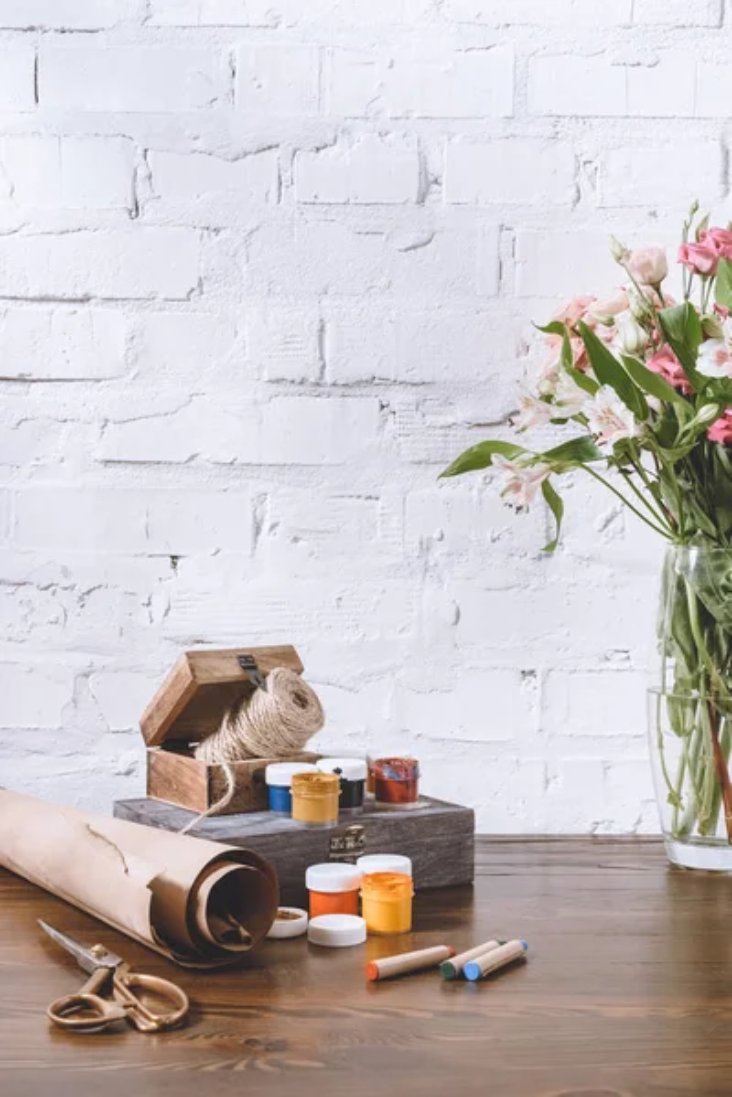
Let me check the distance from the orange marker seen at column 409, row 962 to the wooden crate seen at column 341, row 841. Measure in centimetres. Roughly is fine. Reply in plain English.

They're about 15 cm apart.

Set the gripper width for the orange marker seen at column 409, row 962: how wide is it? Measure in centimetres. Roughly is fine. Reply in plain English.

1 cm, roughly.

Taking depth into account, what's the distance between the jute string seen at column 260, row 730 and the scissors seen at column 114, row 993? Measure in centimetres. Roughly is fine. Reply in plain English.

The distance is about 26 cm.

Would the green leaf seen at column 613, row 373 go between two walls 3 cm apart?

yes

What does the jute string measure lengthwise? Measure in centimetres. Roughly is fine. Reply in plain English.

My estimate is 12 cm.

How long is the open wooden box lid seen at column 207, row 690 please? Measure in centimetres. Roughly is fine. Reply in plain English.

11 cm end to end.

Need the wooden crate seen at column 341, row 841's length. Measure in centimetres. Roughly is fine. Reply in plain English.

Probably 22 cm.

